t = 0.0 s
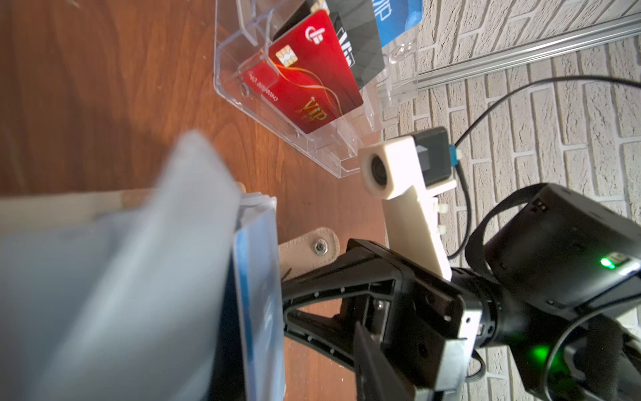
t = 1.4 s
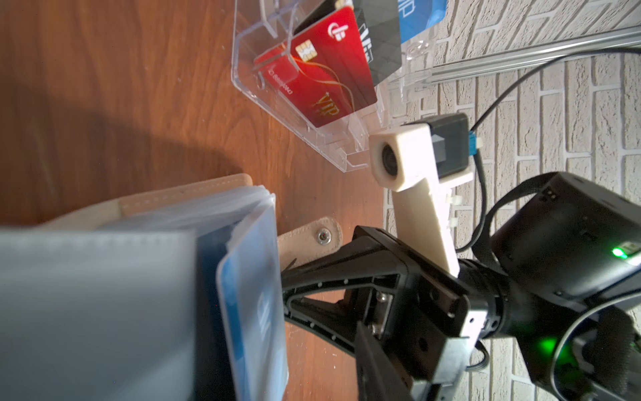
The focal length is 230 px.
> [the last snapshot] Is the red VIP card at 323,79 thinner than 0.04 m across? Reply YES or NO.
NO
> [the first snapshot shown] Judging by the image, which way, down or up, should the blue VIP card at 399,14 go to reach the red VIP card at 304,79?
down
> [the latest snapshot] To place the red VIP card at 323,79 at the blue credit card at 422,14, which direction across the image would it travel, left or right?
right
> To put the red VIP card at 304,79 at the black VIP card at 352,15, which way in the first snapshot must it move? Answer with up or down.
up
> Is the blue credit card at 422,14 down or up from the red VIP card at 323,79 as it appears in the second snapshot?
up
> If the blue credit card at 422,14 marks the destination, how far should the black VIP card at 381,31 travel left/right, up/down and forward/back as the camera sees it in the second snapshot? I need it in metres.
right by 0.032, up by 0.022 and forward by 0.015
